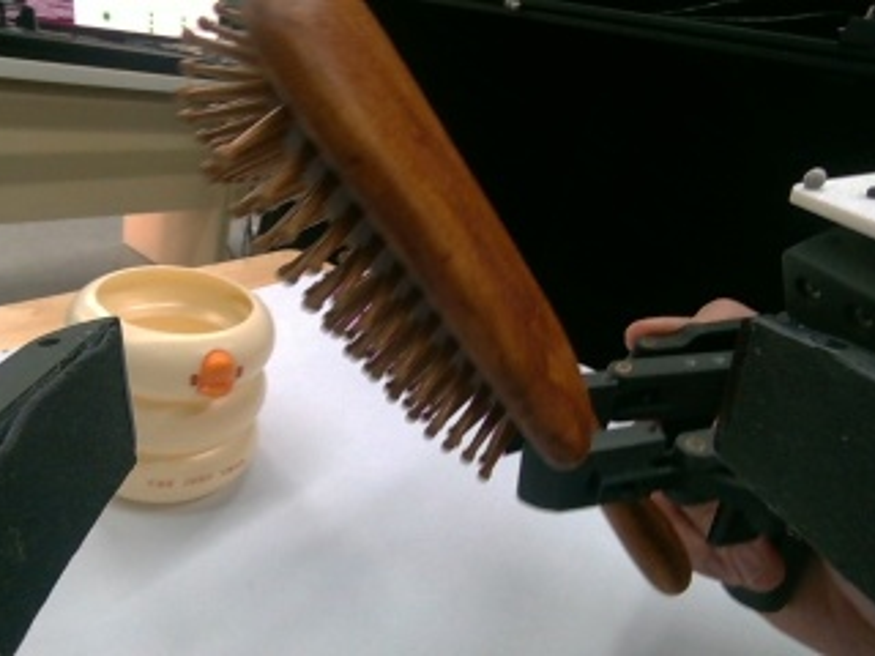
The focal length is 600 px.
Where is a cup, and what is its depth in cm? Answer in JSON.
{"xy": [192, 318], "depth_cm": 33.3}
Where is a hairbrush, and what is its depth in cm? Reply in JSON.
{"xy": [307, 107], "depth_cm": 9.7}
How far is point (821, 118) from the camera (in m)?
0.794
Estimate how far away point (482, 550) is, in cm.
32.8
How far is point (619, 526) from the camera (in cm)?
19.4
